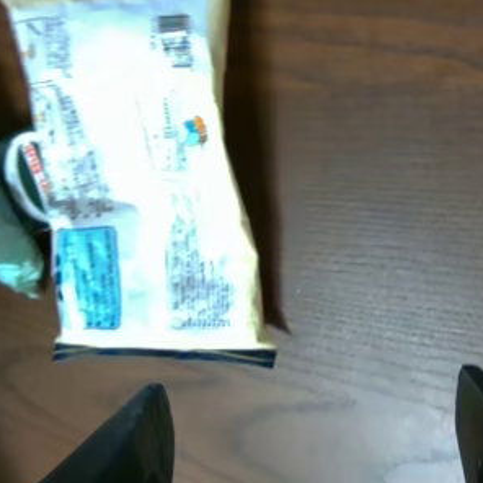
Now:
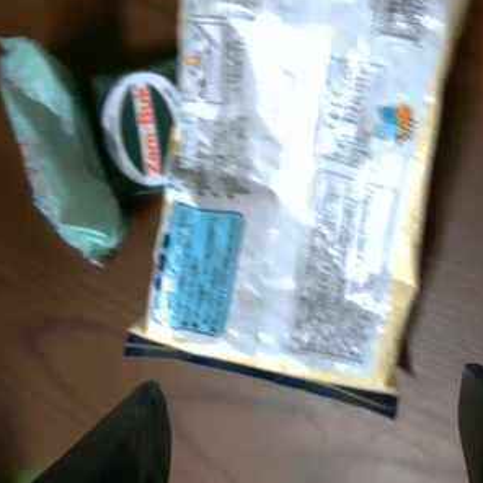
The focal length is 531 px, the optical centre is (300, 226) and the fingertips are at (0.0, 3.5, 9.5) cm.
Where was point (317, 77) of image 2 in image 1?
[134, 110]
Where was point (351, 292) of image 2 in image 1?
[211, 271]
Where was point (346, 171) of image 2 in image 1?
[177, 176]
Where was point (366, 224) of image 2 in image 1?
[202, 214]
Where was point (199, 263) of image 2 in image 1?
[87, 272]
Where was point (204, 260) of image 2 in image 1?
[91, 269]
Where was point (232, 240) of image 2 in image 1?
[109, 249]
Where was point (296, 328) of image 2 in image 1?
[175, 309]
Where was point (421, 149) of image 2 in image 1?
[218, 146]
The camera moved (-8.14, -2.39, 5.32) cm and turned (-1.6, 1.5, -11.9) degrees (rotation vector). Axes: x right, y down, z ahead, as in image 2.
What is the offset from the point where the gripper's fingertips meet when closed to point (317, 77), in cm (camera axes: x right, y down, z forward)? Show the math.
In image 1: (134, 110)
Lens distortion: small
Without the rotation = (134, 110) rotated by (1.6, -1.5, 11.9) degrees = (147, 60)
Shift in x = 147 − 317 = -170 px
Pixels from centre = 147 − 300 = -153 px
Depth = (focal length × move right − pixels from centre × move ahead) / shift = (531 × (-8.14) − (-153) × 5.32) / (-170) = (-4322.34 − (-813.96)) / (-170) = -3508.38 / (-170) = 20.6 cm
Right of the camera = (x − centre x) × depth / focal length = (317 − 300) × 20.6 / 531 = 0.7 cm
Down from the camera = (y − centre y) × depth / focal length = (77 − 226) × 20.6 / 531 = -5.8 cm
From the fingertips = (right, down, depth) − fingertips = (0.7, -5.8, 20.6) − (0.0, 3.5, 9.5) = (0.7, -9.3, 11.1) cm
If I closed now, would that point be between the fingertips? no
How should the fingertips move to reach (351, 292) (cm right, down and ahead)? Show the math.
In image 1: (211, 271)
Lens distortion: small
Without the rotation = (211, 271) rotated by (1.6, -1.5, 11.9) degrees = (191, 236)
Shift in x = 191 − 351 = -160 px
Pixels from centre = 191 − 300 = -109 px
Depth = (focal length × move right − pixels from centre × move ahead) / shift = (531 × (-8.14) − (-109) × 5.32) / (-160) = (-4322.34 − (-579.88)) / (-160) = -3742.46 / (-160) = 23.4 cm
Right of the camera = (x − centre x) × depth / focal length = (351 − 300) × 23.4 / 531 = 2.2 cm
Down from the camera = (y − centre y) × depth / focal length = (292 − 226) × 23.4 / 531 = 2.9 cm
From the fingertips = (right, down, depth) − fingertips = (2.2, 2.9, 23.4) − (0.0, 3.5, 9.5) = (2.2, -0.6, 13.9) cm
If I closed now, would that point be between the fingertips? no
